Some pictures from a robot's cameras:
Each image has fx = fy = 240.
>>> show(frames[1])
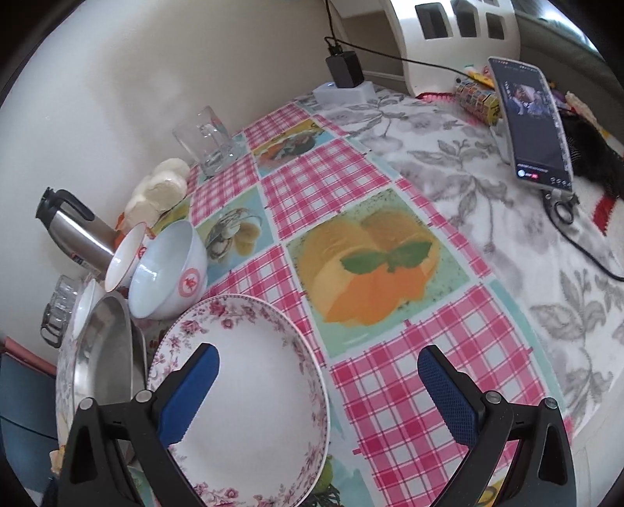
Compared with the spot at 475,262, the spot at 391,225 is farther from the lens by 4.2 cm.
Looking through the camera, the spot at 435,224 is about 17.4 cm away.
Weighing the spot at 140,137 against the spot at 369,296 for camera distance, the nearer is the spot at 369,296.
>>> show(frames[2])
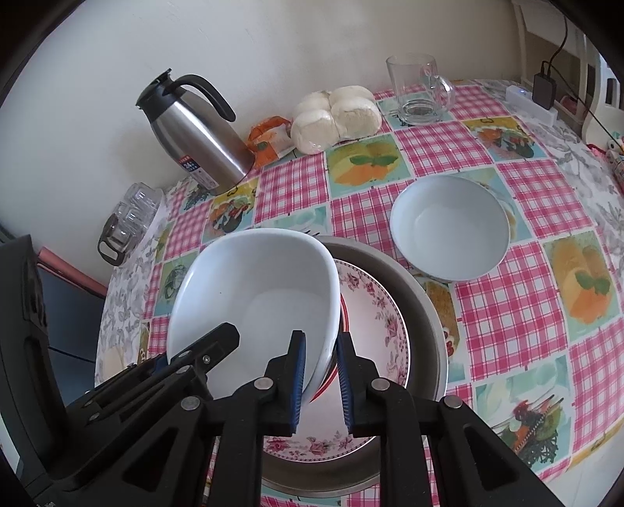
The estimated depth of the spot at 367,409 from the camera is 7.0 cm.
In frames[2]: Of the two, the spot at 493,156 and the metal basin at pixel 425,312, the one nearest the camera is the metal basin at pixel 425,312.
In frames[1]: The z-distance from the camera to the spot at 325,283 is 18.6 cm.
